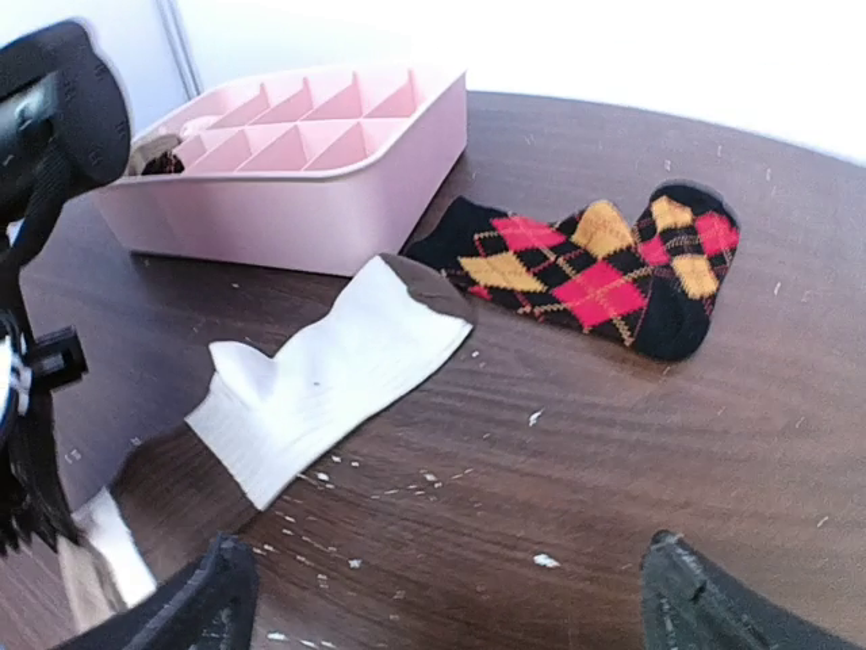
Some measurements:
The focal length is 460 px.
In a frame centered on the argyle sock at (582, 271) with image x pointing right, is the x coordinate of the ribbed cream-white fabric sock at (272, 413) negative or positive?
Negative

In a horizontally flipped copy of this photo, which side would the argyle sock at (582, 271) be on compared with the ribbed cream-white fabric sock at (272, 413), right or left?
Left

